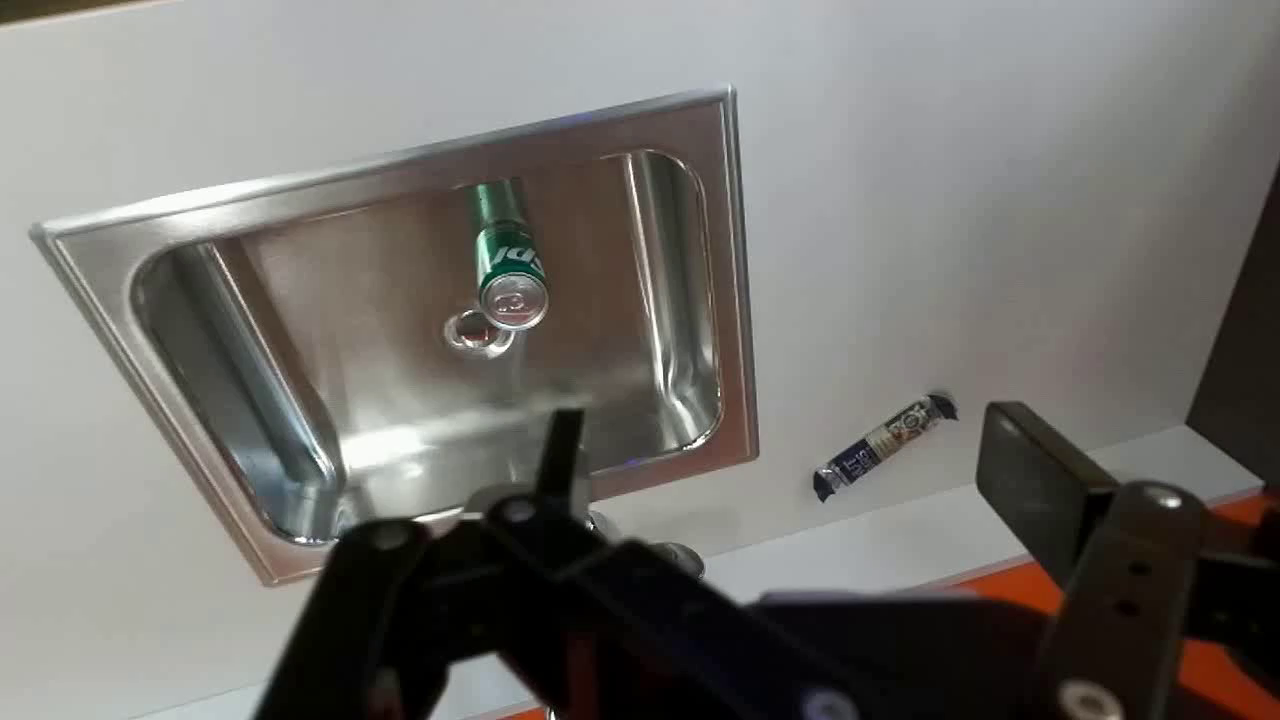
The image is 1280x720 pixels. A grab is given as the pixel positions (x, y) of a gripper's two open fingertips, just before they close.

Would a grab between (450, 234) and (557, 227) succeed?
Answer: No

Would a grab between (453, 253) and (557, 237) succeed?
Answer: No

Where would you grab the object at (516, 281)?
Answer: [[465, 286], [555, 275]]

